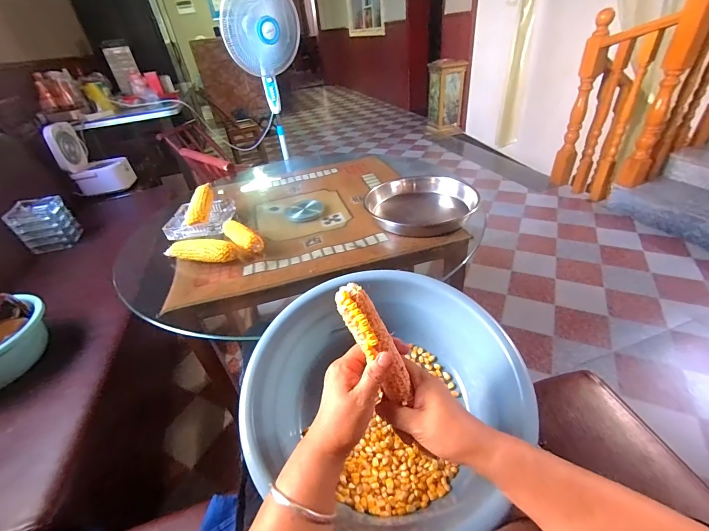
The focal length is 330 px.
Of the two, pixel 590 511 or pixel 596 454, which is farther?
pixel 596 454

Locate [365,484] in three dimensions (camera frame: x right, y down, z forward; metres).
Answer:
(0.015, 0.286, 0.427)

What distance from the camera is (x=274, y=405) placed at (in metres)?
0.440

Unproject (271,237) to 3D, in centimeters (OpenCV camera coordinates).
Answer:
(-20.8, -7.1, 82.2)

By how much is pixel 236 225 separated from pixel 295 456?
1.956 feet

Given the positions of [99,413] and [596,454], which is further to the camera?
[99,413]

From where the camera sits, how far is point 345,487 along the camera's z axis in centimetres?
42.8

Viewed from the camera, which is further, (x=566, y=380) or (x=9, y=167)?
(x=9, y=167)

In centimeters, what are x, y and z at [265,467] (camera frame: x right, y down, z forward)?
(-10.0, 22.7, 36.7)

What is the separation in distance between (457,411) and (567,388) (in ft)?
1.407

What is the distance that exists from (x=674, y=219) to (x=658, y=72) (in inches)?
29.01

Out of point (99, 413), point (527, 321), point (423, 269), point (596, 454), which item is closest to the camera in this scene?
point (596, 454)

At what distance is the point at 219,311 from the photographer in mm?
646

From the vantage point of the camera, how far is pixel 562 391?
0.621 m

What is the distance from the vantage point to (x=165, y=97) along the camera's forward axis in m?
2.092

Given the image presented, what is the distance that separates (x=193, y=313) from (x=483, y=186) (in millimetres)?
2268

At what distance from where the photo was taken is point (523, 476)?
11.47 inches

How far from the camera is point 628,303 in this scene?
4.484 ft

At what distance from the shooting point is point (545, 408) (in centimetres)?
60.6

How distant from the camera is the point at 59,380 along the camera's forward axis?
0.810 m

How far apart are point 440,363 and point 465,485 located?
16.9 centimetres

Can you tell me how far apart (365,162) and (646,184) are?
1.632m

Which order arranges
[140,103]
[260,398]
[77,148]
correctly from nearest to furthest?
[260,398]
[77,148]
[140,103]
